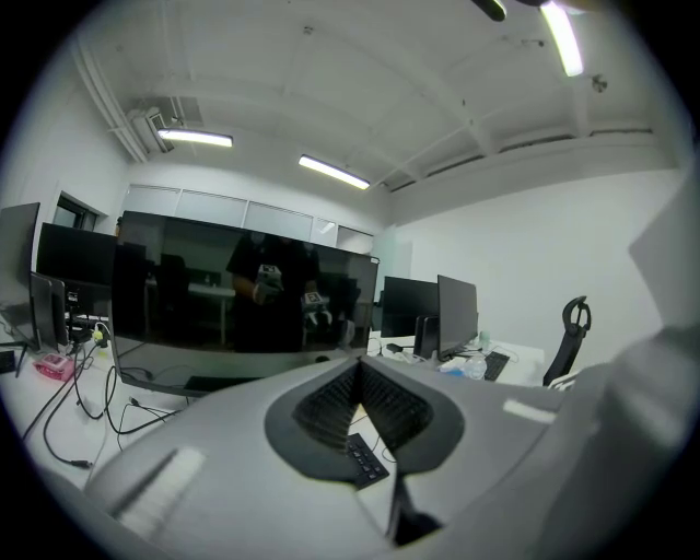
The distance between the camera and pixel <315, 219> comes out to 287 centimetres.
Pixel <220, 160> appears at a camera distance of 196 centimetres.
Relative to the camera, pixel <439, 362> sits at a depth of 77 centimetres.
From the camera, pixel <456, 172> is more distant than pixel <474, 278> by 32 centimetres.
The distance from the camera to pixel <247, 211> is 230 centimetres.
